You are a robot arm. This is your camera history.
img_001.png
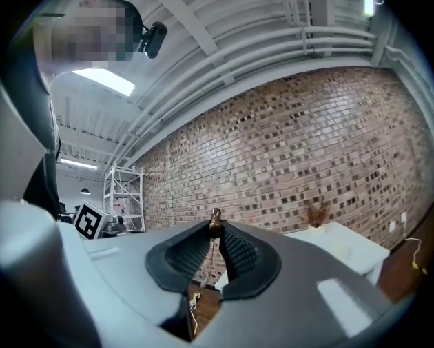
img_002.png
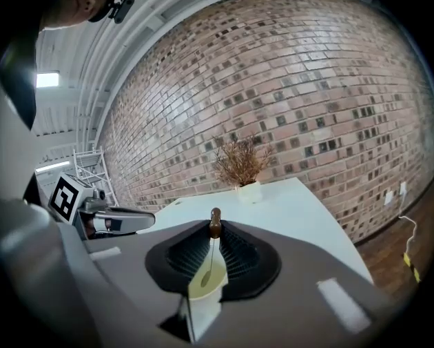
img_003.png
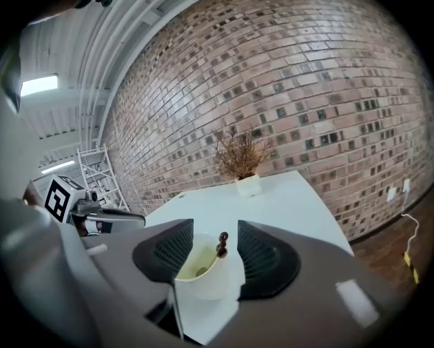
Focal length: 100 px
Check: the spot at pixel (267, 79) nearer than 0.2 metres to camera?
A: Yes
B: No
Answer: B
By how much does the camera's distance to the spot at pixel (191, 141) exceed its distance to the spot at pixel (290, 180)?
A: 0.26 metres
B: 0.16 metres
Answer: A
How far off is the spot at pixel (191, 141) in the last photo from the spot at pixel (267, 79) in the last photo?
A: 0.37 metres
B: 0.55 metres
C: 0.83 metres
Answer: B
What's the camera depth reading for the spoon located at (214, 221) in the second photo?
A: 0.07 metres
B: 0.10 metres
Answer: B
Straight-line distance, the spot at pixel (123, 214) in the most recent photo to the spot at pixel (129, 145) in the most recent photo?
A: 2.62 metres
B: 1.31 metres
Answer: B
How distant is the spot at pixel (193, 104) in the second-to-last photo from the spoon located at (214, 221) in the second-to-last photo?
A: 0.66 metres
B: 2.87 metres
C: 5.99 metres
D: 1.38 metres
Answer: A
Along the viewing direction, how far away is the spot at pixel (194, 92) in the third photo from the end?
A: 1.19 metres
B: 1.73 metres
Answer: A
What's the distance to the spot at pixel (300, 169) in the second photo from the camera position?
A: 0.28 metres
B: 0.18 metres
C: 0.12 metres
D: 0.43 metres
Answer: D
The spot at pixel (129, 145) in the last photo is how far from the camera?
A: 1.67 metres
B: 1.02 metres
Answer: B
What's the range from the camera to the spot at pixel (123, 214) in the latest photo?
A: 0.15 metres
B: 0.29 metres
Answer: A
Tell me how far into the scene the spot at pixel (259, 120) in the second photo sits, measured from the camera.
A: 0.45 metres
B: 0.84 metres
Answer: A
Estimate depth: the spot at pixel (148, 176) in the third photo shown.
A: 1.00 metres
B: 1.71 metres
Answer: A
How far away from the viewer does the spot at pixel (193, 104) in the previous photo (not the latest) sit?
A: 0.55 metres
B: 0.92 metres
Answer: A
